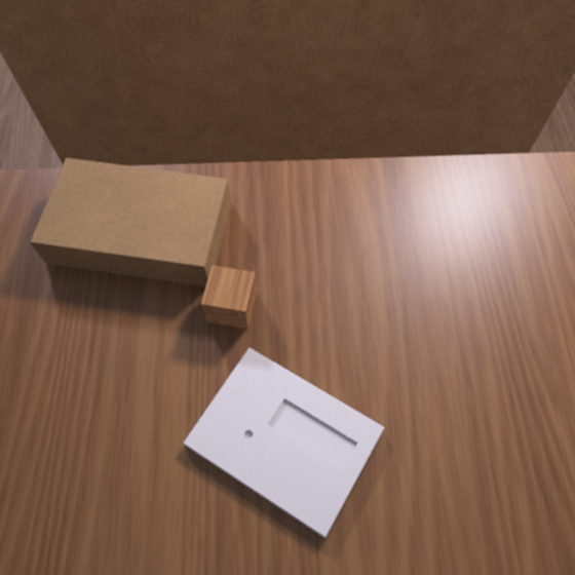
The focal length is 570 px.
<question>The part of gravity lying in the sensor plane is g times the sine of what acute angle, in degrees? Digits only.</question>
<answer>27</answer>
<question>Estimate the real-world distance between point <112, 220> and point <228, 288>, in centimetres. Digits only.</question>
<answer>12.9</answer>
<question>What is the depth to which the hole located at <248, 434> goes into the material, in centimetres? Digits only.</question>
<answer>0.3</answer>
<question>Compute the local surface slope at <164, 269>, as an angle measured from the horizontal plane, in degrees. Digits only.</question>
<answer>90</answer>
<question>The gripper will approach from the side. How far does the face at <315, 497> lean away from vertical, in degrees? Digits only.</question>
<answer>90</answer>
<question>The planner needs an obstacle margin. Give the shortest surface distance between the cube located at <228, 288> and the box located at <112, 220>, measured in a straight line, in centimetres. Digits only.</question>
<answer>0.6</answer>
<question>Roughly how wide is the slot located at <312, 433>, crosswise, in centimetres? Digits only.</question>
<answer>2.6</answer>
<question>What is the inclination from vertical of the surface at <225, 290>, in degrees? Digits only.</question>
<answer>90</answer>
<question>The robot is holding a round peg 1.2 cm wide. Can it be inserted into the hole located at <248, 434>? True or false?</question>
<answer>False.</answer>
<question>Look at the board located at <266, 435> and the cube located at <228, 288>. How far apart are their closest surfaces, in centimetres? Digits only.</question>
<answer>2.2</answer>
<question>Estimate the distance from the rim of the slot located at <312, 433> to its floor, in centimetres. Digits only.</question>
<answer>0.3</answer>
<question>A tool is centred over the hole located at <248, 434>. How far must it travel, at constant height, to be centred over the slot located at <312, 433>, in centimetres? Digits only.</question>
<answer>5.2</answer>
